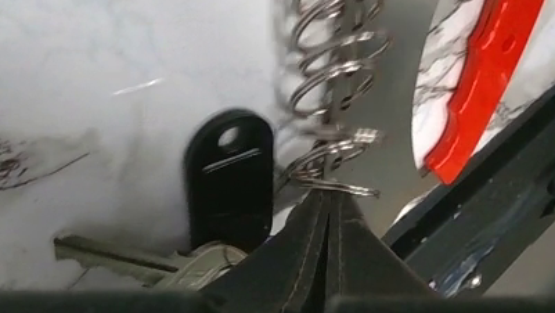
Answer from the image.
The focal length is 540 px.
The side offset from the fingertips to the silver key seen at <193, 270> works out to 0.032 metres left.
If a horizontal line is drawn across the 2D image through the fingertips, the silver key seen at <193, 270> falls below it.
